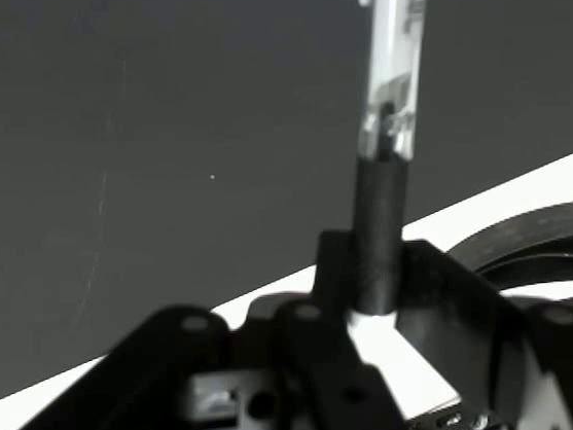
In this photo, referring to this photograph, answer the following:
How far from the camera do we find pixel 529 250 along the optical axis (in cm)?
53.7

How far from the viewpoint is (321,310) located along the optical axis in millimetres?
130

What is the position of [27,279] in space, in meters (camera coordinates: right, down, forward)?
(-0.175, 0.043, 0.501)

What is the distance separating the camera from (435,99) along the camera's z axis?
39.1cm

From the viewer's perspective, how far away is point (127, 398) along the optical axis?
4.03 inches

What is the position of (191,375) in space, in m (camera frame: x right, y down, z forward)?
(-0.014, 0.024, 0.113)

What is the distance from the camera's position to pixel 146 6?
0.317 meters

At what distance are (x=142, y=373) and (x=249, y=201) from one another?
0.343 meters

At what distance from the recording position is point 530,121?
41.8 centimetres

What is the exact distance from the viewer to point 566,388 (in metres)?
0.102

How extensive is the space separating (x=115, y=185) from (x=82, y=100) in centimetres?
7.3

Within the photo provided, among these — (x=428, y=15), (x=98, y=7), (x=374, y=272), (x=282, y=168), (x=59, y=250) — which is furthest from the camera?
(x=59, y=250)

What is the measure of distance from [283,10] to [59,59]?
0.103 meters

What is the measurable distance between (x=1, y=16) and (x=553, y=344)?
27.0 centimetres

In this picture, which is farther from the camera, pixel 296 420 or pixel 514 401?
pixel 514 401

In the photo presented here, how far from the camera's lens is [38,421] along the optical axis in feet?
0.320

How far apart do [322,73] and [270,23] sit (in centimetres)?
4.3

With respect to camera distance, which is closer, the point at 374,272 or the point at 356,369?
the point at 356,369

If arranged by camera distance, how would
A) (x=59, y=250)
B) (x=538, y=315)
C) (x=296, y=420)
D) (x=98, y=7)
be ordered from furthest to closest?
(x=59, y=250) > (x=98, y=7) > (x=538, y=315) > (x=296, y=420)

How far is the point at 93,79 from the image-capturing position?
0.349m

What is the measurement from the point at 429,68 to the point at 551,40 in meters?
0.058

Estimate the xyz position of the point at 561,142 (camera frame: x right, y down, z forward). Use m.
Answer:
(0.155, -0.041, 0.438)

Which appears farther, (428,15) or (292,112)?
(292,112)
